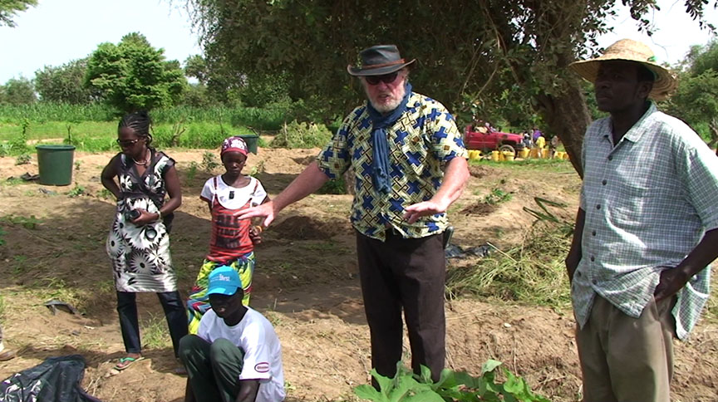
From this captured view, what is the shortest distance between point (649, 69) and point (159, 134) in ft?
66.4

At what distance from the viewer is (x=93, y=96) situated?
6419 cm

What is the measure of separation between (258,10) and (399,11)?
1.29 meters

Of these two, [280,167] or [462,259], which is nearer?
[462,259]

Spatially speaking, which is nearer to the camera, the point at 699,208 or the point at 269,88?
the point at 699,208

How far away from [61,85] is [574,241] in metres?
74.1

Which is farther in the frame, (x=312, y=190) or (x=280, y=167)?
(x=280, y=167)

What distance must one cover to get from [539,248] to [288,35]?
3.15m

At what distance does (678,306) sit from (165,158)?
301 cm

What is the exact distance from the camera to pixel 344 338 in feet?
16.0

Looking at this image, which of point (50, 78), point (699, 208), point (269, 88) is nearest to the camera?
point (699, 208)

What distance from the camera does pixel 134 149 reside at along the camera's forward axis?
12.9 feet

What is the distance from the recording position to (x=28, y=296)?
586 cm

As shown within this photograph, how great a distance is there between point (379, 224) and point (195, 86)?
62.0 m

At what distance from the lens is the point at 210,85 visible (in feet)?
165

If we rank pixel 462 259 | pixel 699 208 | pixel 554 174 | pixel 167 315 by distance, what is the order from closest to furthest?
pixel 699 208, pixel 167 315, pixel 462 259, pixel 554 174

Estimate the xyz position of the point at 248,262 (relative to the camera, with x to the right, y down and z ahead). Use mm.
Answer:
(-686, 385, 3992)

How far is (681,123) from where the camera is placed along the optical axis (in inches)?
92.0

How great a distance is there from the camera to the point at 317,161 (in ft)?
10.5

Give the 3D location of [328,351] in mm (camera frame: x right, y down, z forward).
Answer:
(-218, 1083, 4602)

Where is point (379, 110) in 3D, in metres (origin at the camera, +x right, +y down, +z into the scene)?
(0.09, -0.41, 2.92)

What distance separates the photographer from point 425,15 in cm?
567

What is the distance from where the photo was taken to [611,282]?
2.41m
